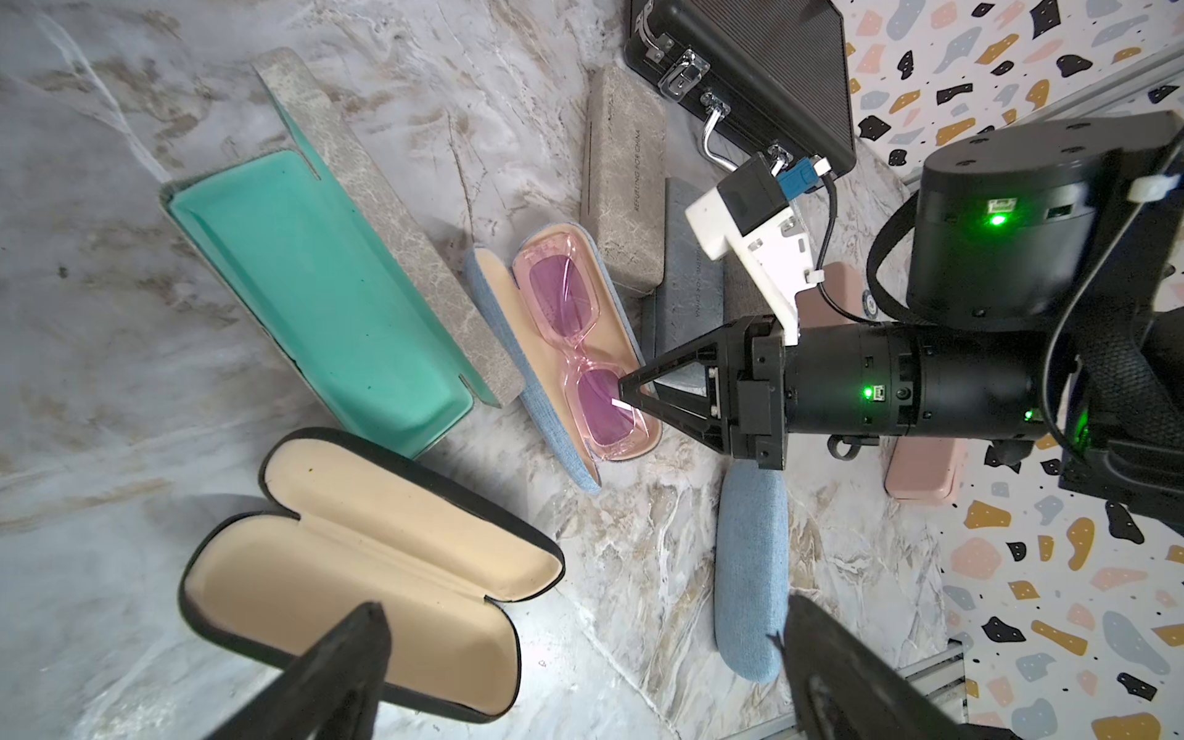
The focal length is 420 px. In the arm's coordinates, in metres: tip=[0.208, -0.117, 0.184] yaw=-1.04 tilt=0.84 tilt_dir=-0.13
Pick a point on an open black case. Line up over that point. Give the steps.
Open black case: pixel (371, 562)
Going straight down, the gripper lands at: (414, 523)
Offset right in the picture ~ -0.021 m
Offset up in the picture ~ -0.018 m
Picture right, in the arm's axes = (cos(yaw), sin(yaw)) = (cos(-1.04), sin(-1.04)) = (0.506, -0.862)
Picture up, in the arm's axes = (-sin(yaw), cos(yaw)) = (0.862, 0.506)
Move = offset right * picture right + offset up * picture up = -0.021 * (0.506, -0.862) + (-0.018) * (0.862, 0.506) = (-0.026, 0.009) m
Target = tip + move = (0.208, -0.117) + (-0.026, 0.009) = (0.182, -0.108) m
Length of the move = sqrt((-0.026)**2 + 0.009**2) = 0.028 m
Lined up before moving (within 0.02 m)? 0.028 >= 0.02, so no
